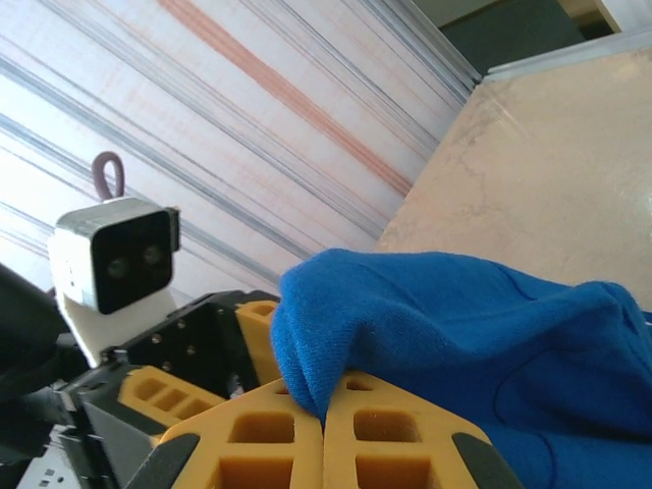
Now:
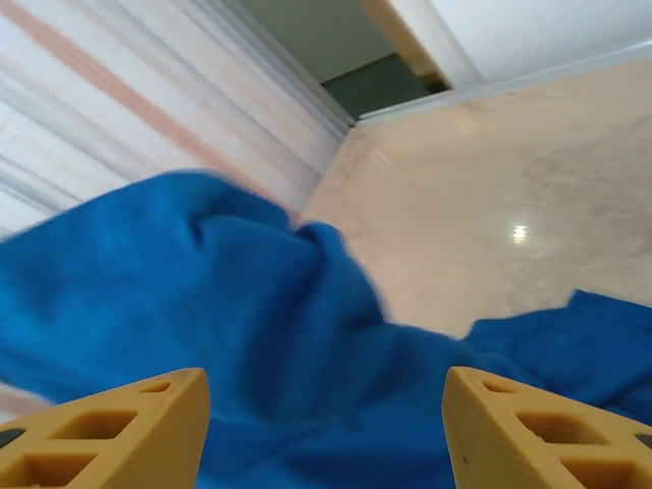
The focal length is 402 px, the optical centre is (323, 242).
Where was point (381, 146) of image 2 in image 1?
[516, 106]
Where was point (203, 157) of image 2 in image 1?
[314, 120]
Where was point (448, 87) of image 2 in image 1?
[614, 29]
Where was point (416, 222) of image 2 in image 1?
[561, 201]
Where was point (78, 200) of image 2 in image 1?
[196, 164]
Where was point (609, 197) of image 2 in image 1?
out of view
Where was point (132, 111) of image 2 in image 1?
[247, 72]
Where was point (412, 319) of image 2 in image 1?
hidden
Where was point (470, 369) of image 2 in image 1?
on the gripper
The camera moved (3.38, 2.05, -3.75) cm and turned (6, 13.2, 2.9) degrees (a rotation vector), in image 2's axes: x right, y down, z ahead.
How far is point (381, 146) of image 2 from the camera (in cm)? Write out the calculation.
Match in image 1: (516, 106)
Lens distortion: small
Without the rotation = (516, 106) rotated by (-6, -13.2, -2.9) degrees = (403, 153)
Shift in x = 403 − 381 = 22 px
Pixels from centre = 403 − 323 = 80 px
Depth = (focal length × move right − pixels from centre × move ahead) / shift = (402 × 3.38 − 80 × (-3.75)) / 22 = (1358.76 − (-300)) / 22 = 1658.76 / 22 = 75.4 cm
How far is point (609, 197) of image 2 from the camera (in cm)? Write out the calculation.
Match in image 1: out of view, so can't triangulate
Depth by eye ≈ 37.8 cm
